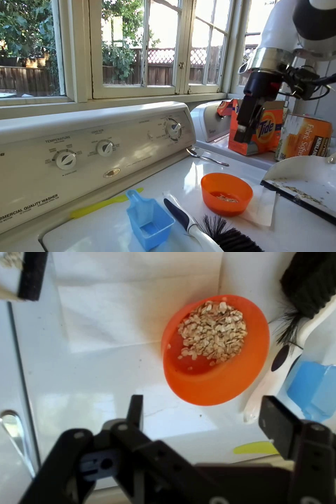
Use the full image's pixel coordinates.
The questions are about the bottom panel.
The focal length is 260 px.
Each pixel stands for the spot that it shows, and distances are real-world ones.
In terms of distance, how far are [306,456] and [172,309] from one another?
222 mm

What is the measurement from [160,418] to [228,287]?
0.182 meters

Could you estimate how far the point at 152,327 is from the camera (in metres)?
0.287

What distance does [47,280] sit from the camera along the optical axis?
0.768 ft

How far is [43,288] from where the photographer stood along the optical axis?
236mm

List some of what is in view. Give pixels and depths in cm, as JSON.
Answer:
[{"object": "bowl", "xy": [228, 378], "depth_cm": 32.3}, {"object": "spoon", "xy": [15, 430], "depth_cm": 28.3}, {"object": "yellow utensil", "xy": [256, 448], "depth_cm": 42.8}, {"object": "napkin", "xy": [109, 318], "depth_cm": 26.7}, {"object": "scoop", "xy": [316, 388], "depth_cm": 35.8}]

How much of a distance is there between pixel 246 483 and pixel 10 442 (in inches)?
11.45

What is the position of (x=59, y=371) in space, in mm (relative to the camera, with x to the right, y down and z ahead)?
(-118, -7, 272)

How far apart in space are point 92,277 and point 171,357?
12.4 cm

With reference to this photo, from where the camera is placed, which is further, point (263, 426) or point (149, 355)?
point (149, 355)

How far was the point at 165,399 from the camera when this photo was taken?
0.331 metres

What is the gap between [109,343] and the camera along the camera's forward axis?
27.8 centimetres

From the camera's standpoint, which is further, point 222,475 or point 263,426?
point 263,426

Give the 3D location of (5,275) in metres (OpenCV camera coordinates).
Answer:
(-0.142, -0.089, 0.217)

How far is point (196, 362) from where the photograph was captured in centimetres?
32.2

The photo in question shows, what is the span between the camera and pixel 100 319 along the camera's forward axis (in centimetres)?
26.4

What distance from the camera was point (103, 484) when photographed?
1.174 feet

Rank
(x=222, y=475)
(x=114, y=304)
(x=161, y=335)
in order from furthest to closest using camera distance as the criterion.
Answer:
(x=161, y=335) → (x=114, y=304) → (x=222, y=475)
